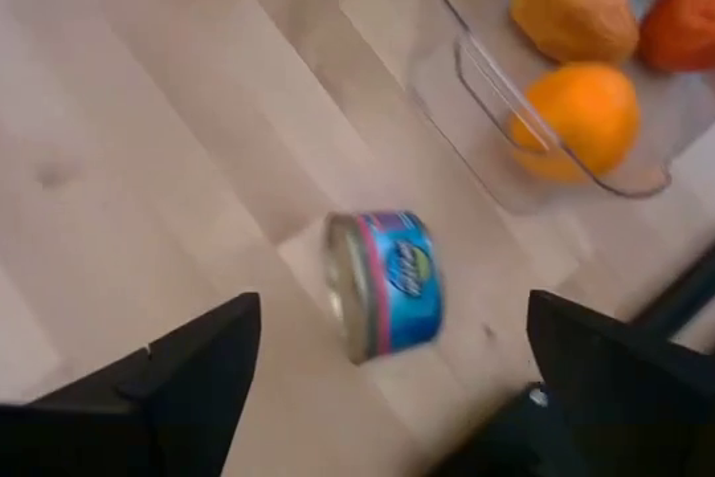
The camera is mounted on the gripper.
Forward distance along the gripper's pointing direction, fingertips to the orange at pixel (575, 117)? 6.9 in
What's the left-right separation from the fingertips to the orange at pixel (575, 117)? right: 4.8 in
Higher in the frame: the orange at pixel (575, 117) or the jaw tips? the orange at pixel (575, 117)
